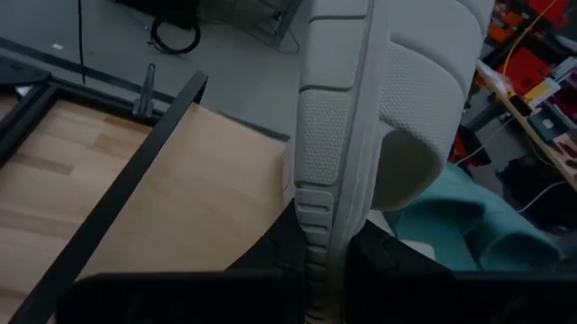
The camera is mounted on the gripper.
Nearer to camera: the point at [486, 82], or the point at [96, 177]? point at [96, 177]
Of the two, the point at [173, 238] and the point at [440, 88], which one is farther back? point at [173, 238]
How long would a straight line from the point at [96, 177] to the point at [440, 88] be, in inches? 14.5
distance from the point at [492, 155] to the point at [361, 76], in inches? 120.2
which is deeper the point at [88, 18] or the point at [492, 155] point at [492, 155]
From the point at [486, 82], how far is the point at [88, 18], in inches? 111.9
